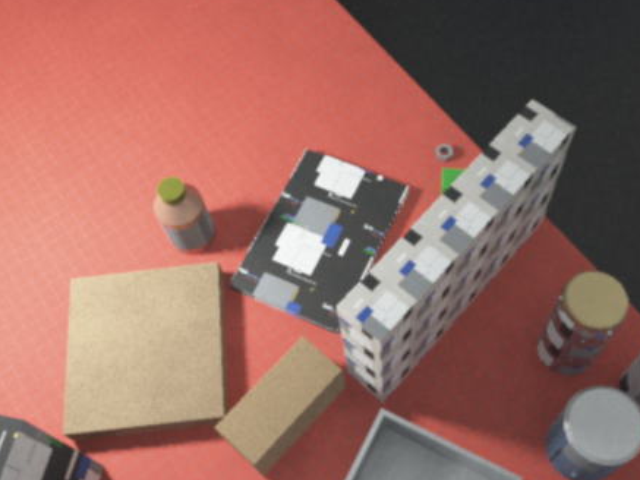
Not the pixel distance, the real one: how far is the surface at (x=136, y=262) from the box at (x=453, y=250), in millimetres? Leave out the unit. 424
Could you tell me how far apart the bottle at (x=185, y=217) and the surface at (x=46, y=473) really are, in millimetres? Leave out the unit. 306
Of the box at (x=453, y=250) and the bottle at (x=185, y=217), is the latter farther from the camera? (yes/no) Yes
